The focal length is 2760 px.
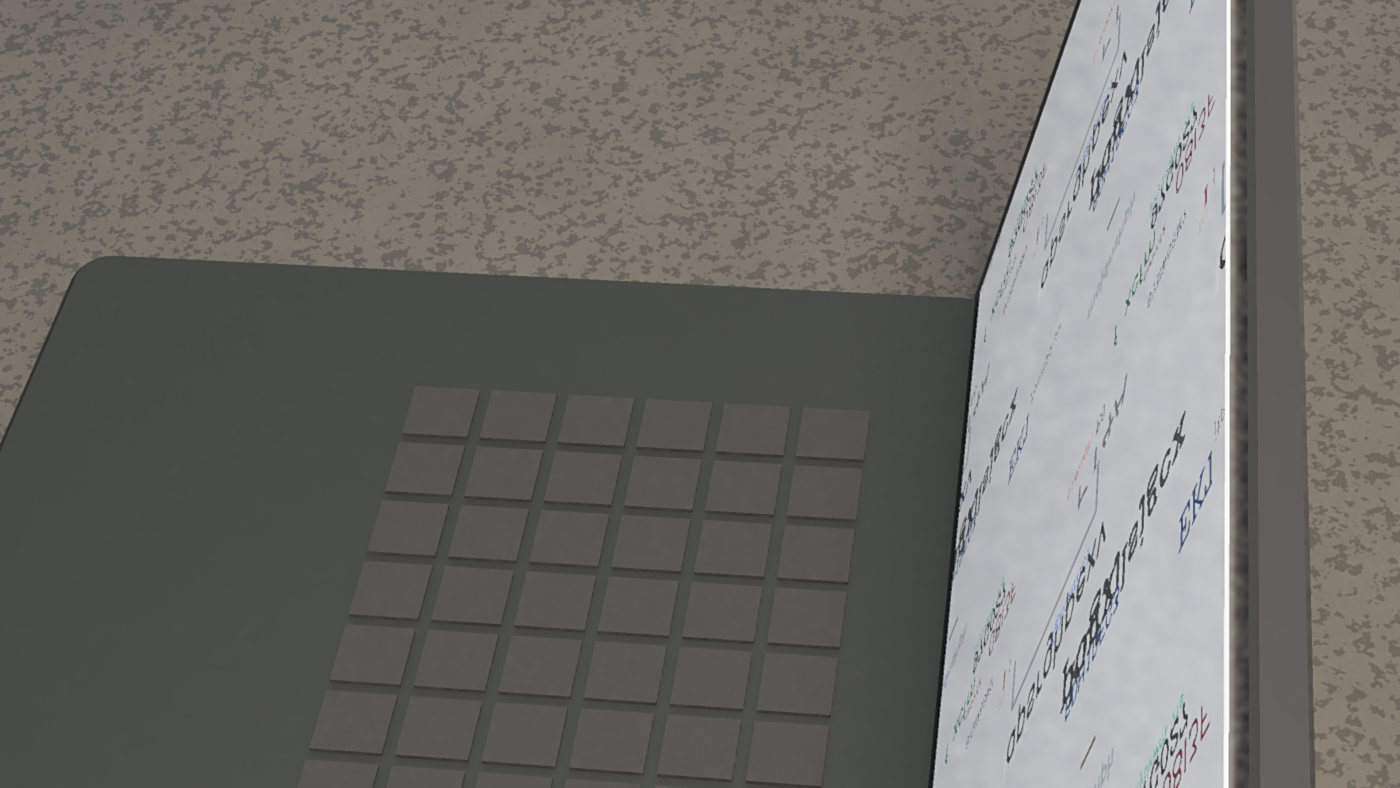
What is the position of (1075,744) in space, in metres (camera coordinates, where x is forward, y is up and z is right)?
(0.427, -0.054, 0.058)

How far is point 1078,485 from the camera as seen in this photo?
475 mm

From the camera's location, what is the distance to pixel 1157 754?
0.369 metres

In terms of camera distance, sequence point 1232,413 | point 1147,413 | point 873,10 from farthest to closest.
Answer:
1. point 873,10
2. point 1147,413
3. point 1232,413

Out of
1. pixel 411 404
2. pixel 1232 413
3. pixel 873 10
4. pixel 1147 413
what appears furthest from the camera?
pixel 873 10

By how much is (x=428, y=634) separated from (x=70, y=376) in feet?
0.428

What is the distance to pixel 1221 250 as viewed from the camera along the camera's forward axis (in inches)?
15.73

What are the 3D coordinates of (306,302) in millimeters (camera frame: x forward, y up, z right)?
(697, 23, -99)

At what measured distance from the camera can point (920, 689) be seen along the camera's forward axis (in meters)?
0.598

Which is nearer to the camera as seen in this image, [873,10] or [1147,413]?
[1147,413]

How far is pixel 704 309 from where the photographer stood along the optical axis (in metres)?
0.687

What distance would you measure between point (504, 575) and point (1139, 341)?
21.9 centimetres

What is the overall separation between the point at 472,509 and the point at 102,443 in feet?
0.314

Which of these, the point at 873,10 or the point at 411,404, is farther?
the point at 873,10

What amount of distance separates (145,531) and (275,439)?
40 mm

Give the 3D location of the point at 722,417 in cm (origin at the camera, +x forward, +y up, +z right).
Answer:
(65.8, -0.6, 0.5)

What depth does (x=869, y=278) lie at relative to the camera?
709 millimetres

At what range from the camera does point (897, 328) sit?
678mm

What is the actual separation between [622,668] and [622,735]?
0.061 feet

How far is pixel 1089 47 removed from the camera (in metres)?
0.578

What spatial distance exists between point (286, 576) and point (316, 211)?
142 millimetres

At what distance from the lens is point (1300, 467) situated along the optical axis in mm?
356

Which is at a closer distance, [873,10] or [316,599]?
[316,599]
